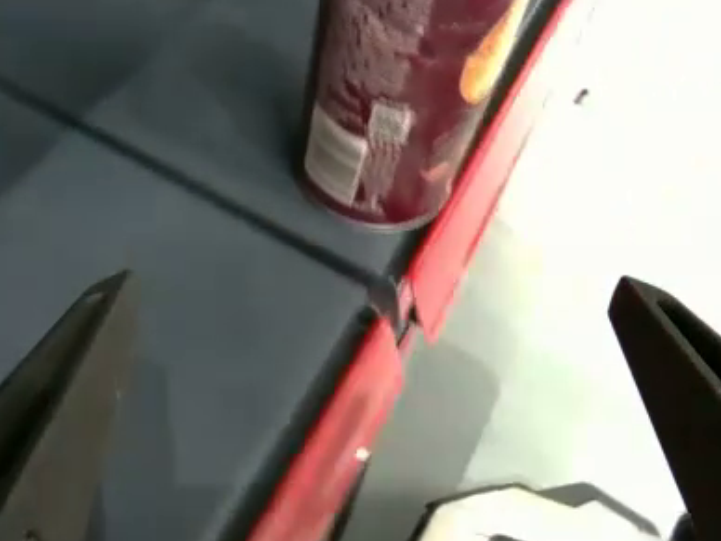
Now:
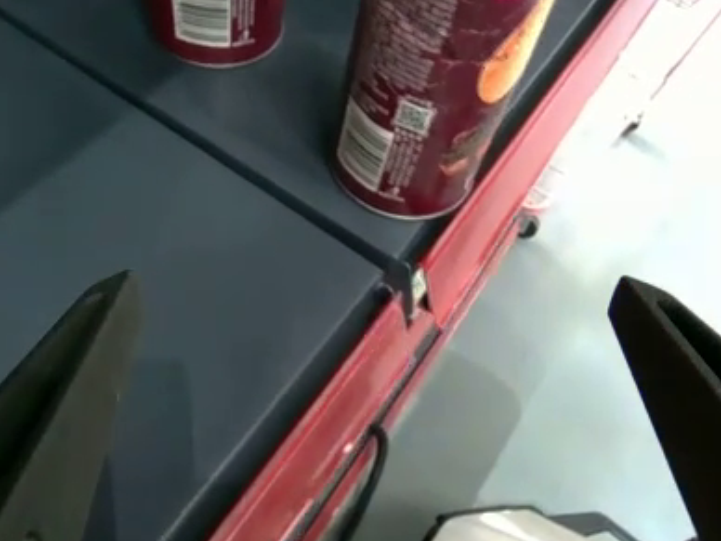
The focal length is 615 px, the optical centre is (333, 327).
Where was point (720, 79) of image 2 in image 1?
[661, 38]
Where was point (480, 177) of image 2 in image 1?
[460, 176]
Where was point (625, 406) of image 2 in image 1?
[599, 372]
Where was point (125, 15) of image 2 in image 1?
[53, 26]
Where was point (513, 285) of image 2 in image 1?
[480, 262]
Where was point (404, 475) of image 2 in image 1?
[391, 465]
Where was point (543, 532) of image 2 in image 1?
[532, 508]
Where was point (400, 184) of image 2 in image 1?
[377, 194]
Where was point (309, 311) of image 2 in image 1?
[292, 343]
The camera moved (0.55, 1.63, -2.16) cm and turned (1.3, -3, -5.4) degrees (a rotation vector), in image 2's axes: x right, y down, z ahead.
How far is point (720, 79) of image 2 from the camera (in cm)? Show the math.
Match in image 1: (661, 38)
Lens distortion: small
With the camera's turn undone = (661, 38) rotated by (-1.3, 3, 5.4) degrees = (726, 80)
Parallax in x = 726 - 720 = 6 px, too small to triangulate
Depth by eye ≈ 178.7 cm
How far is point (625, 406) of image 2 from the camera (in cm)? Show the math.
Match in image 1: (599, 372)
Lens distortion: small
With the camera's turn undone = (599, 372) rotated by (-1.3, 3, 5.4) degrees = (633, 414)
Parallax in x = 633 - 625 = 8 px, too small to triangulate
Depth by eye ≈ 132.3 cm
